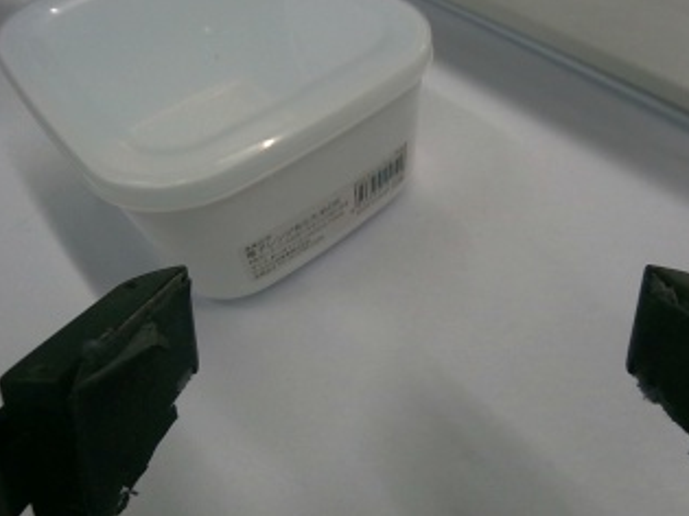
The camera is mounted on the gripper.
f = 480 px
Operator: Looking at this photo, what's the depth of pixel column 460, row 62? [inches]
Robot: 9.6 inches
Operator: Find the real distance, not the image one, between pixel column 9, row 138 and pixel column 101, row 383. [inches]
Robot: 8.9 inches
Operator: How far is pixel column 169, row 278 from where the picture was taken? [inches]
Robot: 3.2 inches
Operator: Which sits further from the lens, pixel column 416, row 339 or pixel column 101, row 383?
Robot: Pixel column 416, row 339
